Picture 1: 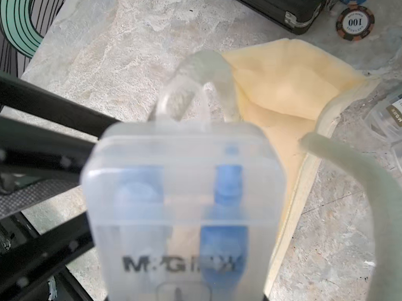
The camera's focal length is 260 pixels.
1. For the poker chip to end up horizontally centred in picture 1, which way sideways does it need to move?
left
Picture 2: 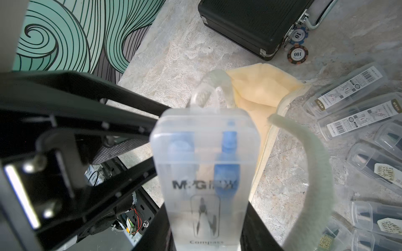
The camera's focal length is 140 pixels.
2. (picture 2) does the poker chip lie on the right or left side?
right
